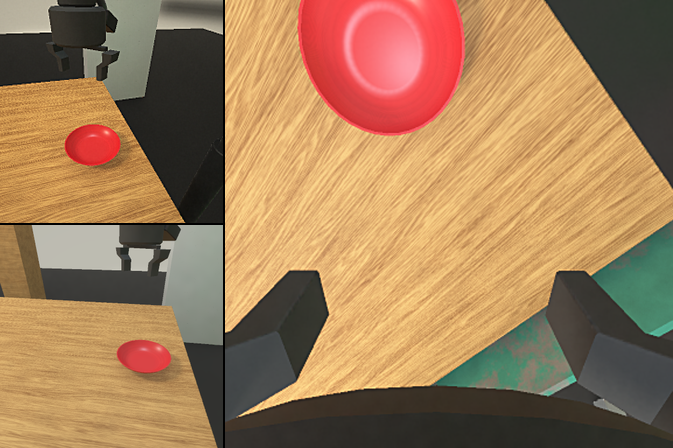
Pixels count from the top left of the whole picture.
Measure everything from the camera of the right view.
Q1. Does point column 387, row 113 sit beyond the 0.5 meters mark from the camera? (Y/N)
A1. N

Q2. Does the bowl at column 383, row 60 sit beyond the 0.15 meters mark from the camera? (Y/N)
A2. Y

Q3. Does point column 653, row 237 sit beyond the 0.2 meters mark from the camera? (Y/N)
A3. Y

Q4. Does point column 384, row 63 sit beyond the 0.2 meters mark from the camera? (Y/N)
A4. Y

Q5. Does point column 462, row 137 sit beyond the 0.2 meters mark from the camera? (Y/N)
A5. Y

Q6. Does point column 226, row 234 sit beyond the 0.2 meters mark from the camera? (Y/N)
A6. Y

